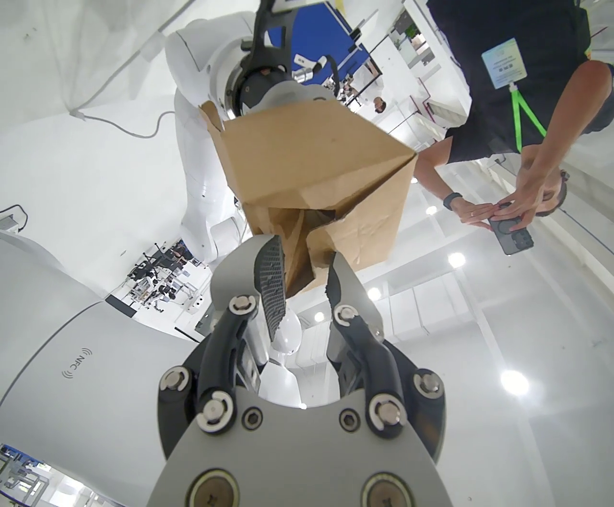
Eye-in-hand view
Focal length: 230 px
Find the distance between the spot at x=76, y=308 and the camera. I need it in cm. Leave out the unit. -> 29.1
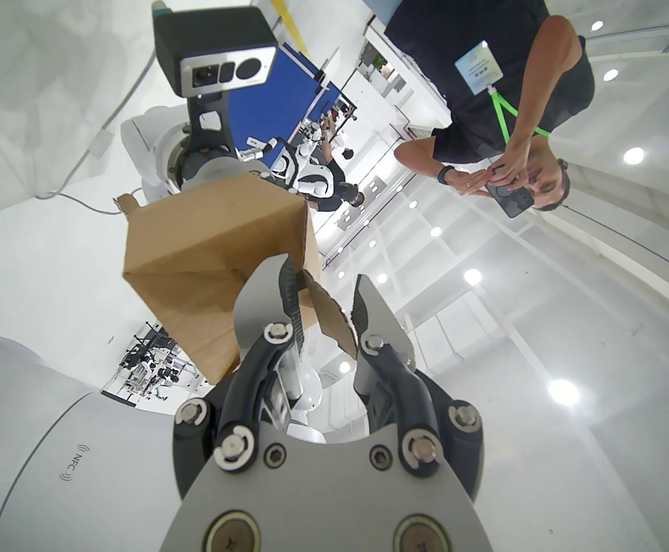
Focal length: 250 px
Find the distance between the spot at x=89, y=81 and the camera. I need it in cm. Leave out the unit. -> 22.7
